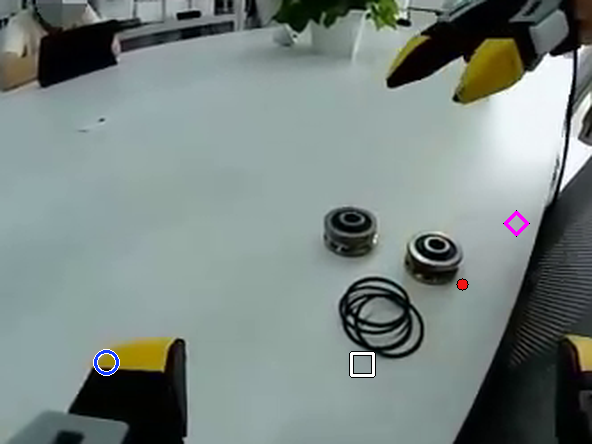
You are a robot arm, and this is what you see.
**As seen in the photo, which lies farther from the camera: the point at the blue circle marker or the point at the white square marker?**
I'd go with the point at the white square marker.

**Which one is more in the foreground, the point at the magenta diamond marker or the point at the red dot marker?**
The point at the red dot marker is in front.

